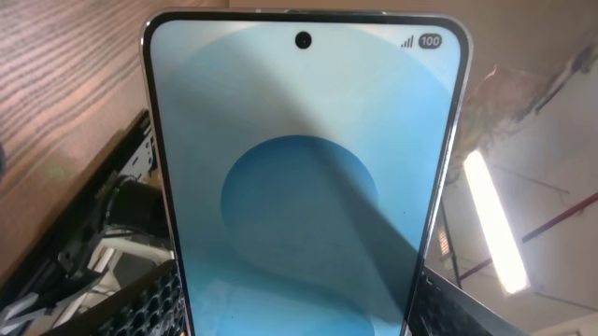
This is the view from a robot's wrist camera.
State the distance between the gripper fingertips and the phone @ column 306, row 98. In millimetres, please. No need to be exact. Return JSON.

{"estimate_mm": 57}

